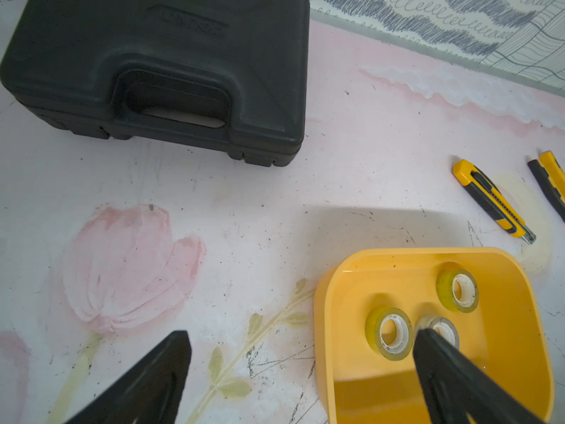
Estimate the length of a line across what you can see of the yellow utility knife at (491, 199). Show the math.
Real size ≈ 15.9 cm
Edge pixels: (457, 162), (531, 243)
Size in pixels = sqrt((531 - 457)^2 + (243 - 162)^2) = 110 px
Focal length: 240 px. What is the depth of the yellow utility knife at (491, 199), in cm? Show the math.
Distance from the camera = focal length * real size / size in pixels = 240 * 15.9 / 110 = 34.7 cm
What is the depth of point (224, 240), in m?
0.246
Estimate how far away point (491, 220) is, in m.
0.353
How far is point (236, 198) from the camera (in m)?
0.259
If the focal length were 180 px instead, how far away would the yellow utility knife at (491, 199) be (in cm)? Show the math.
Distance from the camera = focal length * real size / size in pixels = 180 * 15.9 / 110 = 26.0 cm
